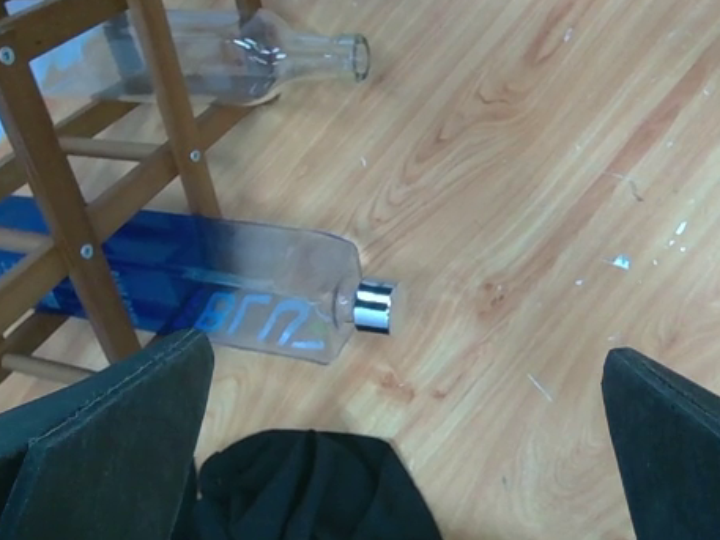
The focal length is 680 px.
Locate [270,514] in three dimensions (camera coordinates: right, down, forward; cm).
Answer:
(-5.5, 15.0, 42.3)

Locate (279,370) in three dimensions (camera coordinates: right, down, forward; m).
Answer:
(-0.057, 0.072, 0.493)

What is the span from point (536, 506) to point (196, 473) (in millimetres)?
243

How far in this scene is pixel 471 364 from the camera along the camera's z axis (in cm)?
44.2

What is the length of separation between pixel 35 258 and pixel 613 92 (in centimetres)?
35.6

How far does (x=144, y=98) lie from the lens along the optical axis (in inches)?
19.44

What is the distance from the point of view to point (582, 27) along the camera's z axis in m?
0.448

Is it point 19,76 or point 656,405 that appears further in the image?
point 19,76

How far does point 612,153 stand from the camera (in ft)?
1.406

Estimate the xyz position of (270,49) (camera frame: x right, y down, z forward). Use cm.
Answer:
(-5.7, -14.2, 44.3)

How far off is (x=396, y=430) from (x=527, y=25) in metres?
0.291

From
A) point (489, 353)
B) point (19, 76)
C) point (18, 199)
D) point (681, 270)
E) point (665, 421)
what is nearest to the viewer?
point (665, 421)

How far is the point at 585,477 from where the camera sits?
406 mm

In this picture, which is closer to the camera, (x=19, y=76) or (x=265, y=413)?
(x=19, y=76)

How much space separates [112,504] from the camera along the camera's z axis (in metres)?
0.105

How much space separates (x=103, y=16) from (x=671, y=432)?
0.360 metres

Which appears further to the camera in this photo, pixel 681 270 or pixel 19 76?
pixel 681 270

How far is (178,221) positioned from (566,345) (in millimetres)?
257

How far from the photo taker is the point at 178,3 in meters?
0.570

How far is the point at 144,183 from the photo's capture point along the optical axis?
1.367 feet

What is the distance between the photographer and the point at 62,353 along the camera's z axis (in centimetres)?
56.2

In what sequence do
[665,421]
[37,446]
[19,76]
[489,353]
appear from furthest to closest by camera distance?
[489,353] → [19,76] → [665,421] → [37,446]

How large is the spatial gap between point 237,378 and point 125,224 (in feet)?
0.457
